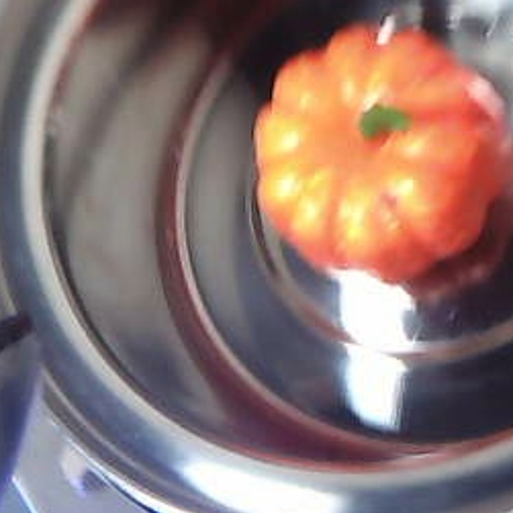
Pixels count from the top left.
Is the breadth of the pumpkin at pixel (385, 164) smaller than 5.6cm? No
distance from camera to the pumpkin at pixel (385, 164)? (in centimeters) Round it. The camera is 27cm from the pumpkin at pixel (385, 164).
